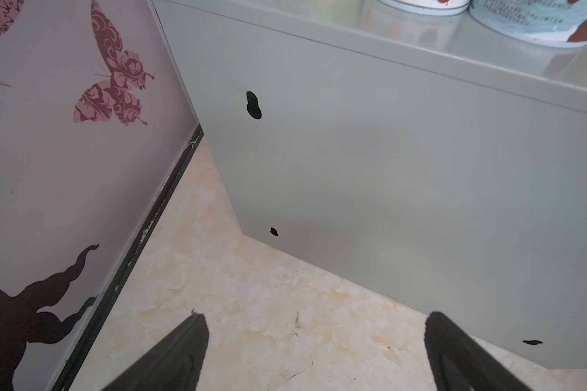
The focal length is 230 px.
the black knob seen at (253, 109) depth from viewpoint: 20 centimetres
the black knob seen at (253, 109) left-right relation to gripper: Left
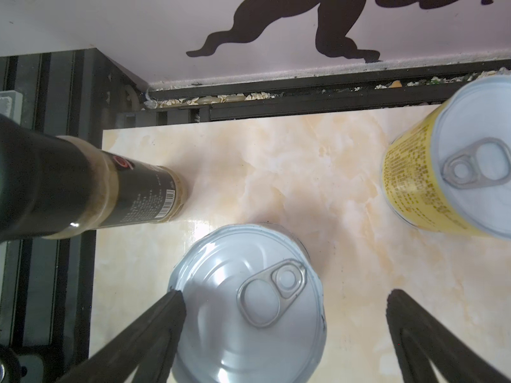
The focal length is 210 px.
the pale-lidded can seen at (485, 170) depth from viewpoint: 10 centimetres
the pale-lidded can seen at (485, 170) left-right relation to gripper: Right
